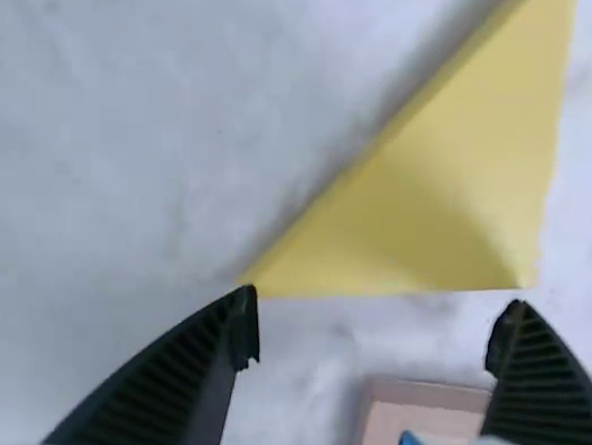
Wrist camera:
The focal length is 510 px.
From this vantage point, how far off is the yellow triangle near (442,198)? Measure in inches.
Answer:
approximately 5.7 inches
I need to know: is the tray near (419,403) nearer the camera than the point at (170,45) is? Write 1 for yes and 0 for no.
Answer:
0
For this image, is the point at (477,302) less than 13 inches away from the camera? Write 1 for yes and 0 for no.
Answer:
1
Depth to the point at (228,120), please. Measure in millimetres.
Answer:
approximately 143 millimetres
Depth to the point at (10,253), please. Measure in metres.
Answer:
approximately 0.160 metres
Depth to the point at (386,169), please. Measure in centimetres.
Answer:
approximately 14.1 centimetres
